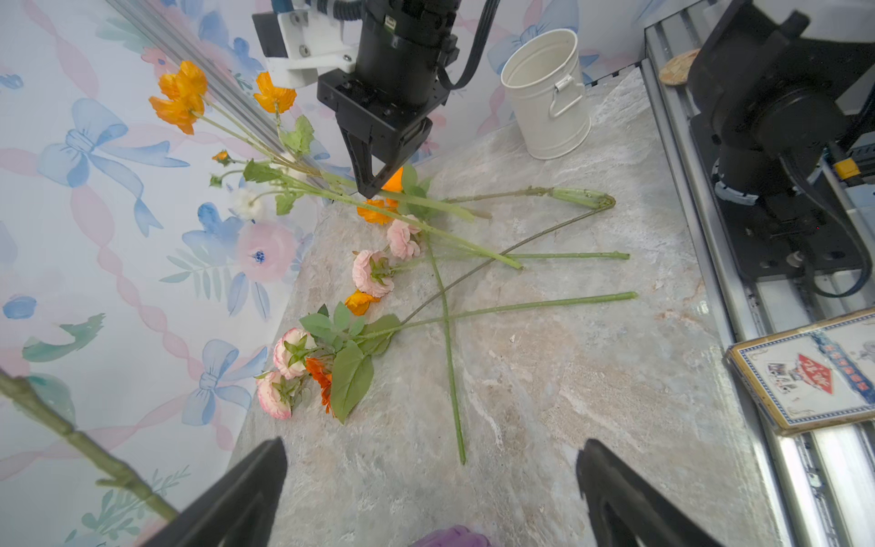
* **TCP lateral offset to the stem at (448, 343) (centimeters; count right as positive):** 2.8
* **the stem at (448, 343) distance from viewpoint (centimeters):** 40.8
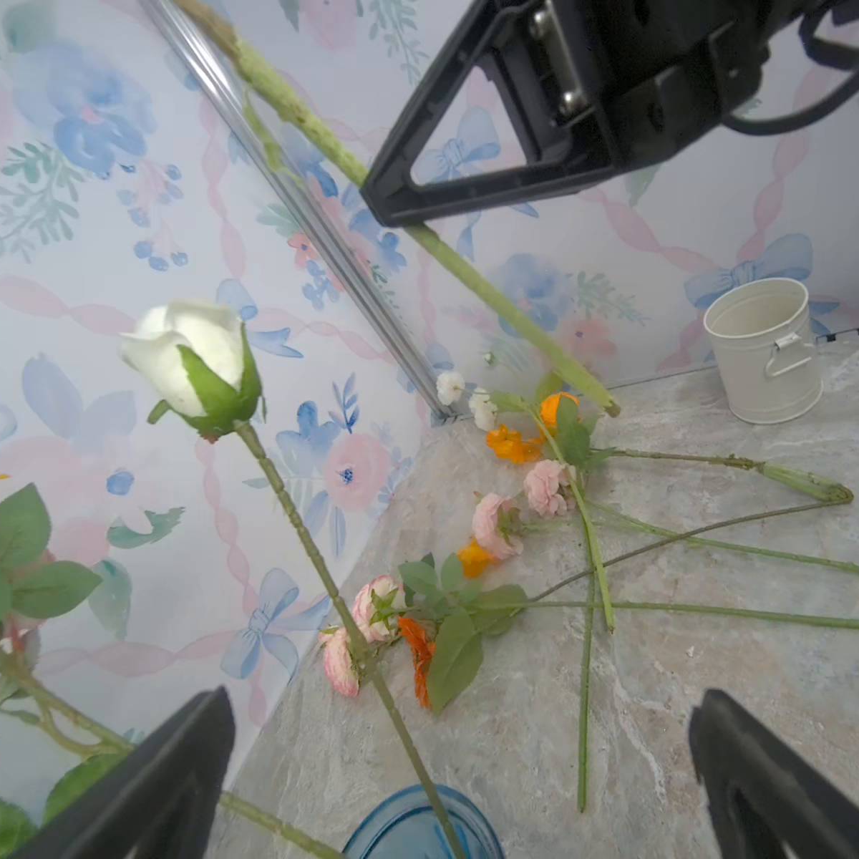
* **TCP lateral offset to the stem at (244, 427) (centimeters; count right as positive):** -10.0
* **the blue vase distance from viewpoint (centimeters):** 23.5
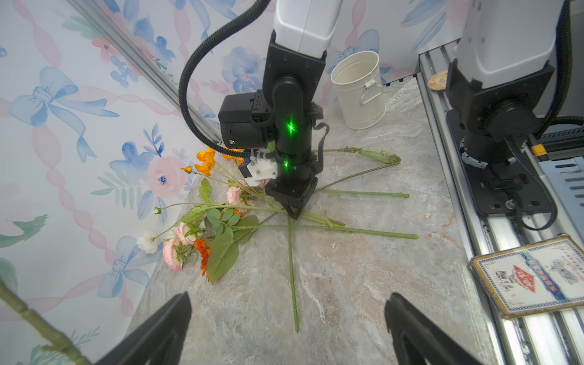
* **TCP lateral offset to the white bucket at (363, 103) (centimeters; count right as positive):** 16.1
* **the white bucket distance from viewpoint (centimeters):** 41.5
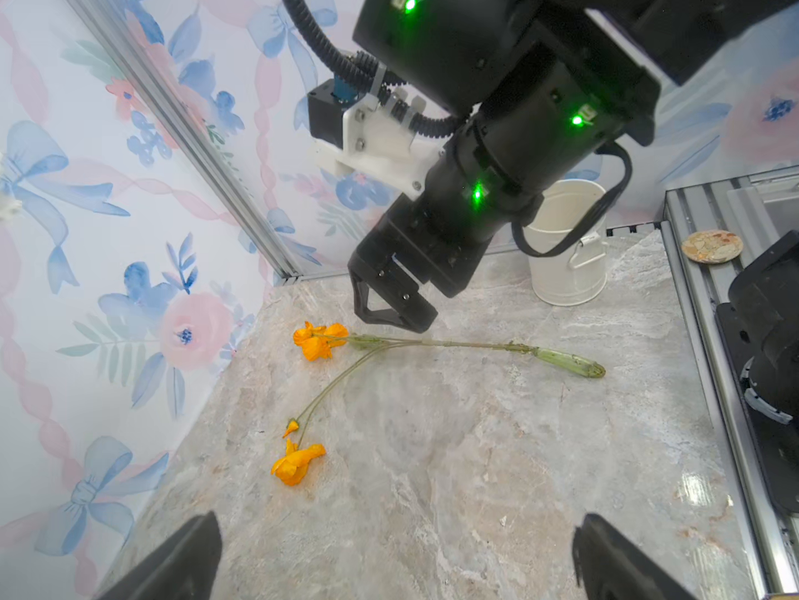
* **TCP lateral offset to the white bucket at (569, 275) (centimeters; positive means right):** 21.5
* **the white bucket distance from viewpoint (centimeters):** 45.2
